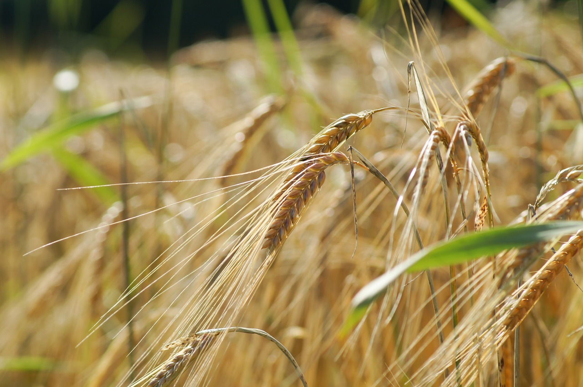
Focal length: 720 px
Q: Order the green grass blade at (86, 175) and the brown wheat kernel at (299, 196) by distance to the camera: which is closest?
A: The brown wheat kernel.
